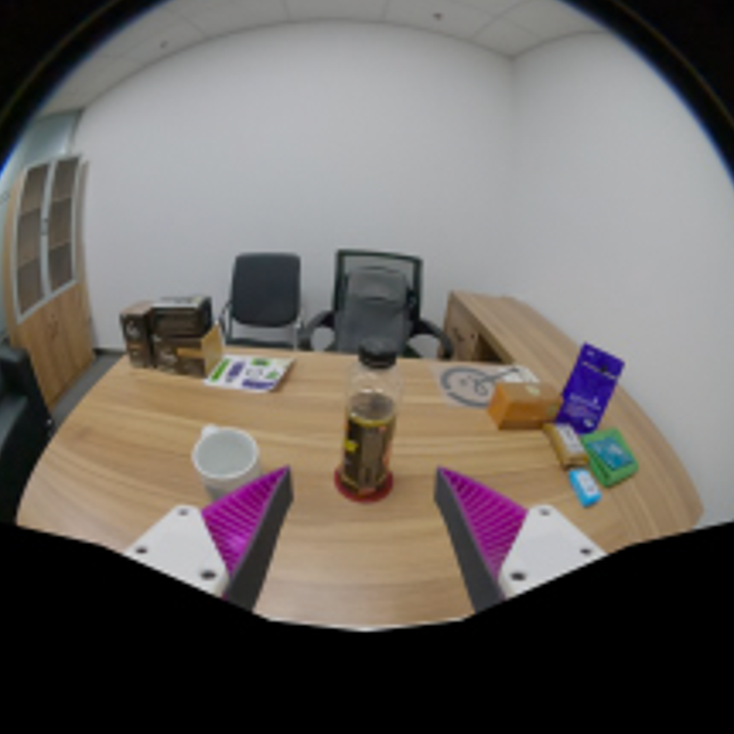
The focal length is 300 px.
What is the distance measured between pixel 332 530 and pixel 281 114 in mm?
1902

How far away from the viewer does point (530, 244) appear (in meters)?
1.379

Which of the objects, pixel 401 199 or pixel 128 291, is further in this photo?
pixel 128 291

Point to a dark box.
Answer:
(168, 329)

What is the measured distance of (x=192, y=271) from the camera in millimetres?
1604

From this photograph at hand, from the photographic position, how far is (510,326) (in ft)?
3.681

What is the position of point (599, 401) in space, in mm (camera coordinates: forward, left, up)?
(519, -528, -81)

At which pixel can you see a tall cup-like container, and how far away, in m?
(370, 438), 0.343 m

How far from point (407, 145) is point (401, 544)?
1785 millimetres

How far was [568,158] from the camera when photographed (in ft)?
2.920

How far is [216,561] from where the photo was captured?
6.4 centimetres

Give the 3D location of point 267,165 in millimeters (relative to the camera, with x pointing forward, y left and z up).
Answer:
(1335, 563, 1138)

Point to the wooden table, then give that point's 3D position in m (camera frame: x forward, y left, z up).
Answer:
[155, 459], at (0.389, 0.356, -0.158)

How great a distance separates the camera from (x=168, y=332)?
55.2cm

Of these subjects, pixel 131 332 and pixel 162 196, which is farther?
pixel 162 196

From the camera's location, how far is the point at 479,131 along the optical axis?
49.50 inches

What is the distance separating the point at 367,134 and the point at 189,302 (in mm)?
1418

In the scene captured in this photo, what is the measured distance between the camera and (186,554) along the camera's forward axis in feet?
0.204

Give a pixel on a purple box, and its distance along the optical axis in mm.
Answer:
(595, 387), 520 mm

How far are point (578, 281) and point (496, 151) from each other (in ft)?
3.221

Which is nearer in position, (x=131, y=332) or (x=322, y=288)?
(x=131, y=332)
